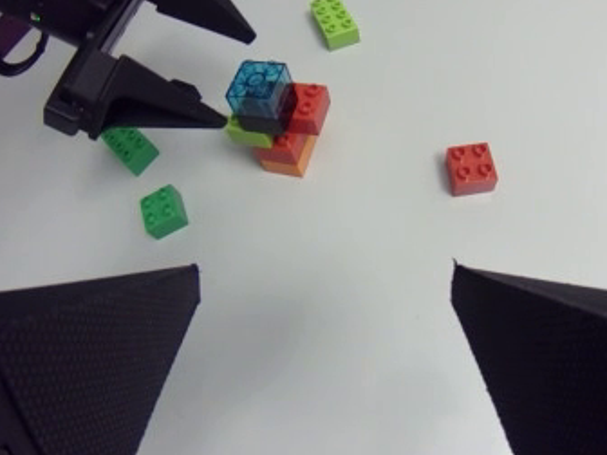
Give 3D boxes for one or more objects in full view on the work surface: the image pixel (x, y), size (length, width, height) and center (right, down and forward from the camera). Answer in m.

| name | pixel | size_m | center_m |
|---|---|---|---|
| orange toy brick | [470, 168] | [0.033, 0.031, 0.022] | [0.119, -0.038, 0.277] |
| green toy brick | [163, 213] | [0.036, 0.030, 0.023] | [-0.110, -0.008, 0.320] |

